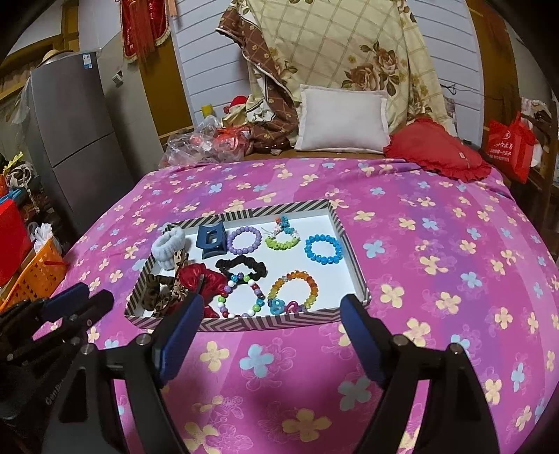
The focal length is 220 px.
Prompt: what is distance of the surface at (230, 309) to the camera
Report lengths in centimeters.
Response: 28

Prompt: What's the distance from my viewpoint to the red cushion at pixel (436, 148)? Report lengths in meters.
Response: 0.50

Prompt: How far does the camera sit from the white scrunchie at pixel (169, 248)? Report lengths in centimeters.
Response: 34

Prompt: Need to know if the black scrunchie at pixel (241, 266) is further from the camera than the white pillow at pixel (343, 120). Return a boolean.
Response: False

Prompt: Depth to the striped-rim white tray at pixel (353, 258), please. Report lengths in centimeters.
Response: 27

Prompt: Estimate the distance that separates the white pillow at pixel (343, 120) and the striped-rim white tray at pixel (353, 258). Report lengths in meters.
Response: 0.74

